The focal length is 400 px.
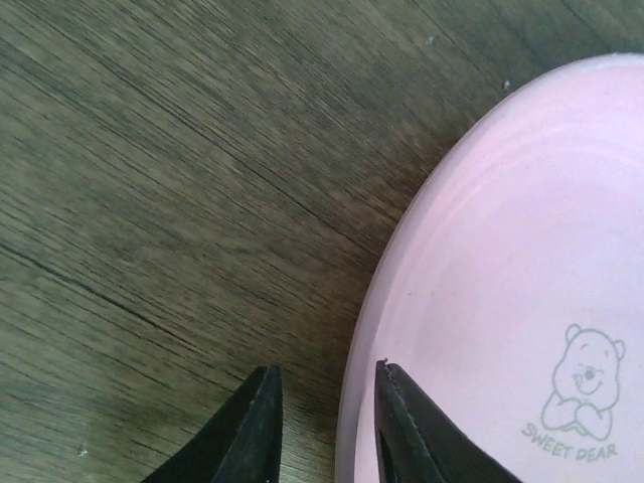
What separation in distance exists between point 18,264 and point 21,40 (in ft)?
0.15

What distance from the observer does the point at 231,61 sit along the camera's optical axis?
0.10m

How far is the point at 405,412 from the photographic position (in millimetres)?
68

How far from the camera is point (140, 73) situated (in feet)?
0.30

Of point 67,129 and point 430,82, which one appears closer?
point 67,129

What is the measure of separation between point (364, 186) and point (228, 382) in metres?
0.06

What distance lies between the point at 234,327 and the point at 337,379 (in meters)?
0.03

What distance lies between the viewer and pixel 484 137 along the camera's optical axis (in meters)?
0.12

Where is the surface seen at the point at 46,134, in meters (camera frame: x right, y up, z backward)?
(-0.060, 0.024, -0.084)

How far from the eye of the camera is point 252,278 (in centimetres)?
9.9

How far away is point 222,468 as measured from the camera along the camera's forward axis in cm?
5.2

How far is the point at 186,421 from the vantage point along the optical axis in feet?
0.31

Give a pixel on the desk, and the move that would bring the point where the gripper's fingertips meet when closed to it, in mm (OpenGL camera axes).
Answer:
(151,202), offset (-41, 45, 4)

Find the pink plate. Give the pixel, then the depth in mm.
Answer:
[503,242], 125 mm

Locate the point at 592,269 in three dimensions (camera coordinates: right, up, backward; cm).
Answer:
(9.5, -0.9, -13.9)

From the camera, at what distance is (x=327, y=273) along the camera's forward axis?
10.6 centimetres

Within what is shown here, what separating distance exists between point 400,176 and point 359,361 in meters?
0.05

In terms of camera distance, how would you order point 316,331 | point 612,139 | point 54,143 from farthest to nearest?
1. point 612,139
2. point 316,331
3. point 54,143

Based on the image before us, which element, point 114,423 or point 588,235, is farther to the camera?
point 588,235
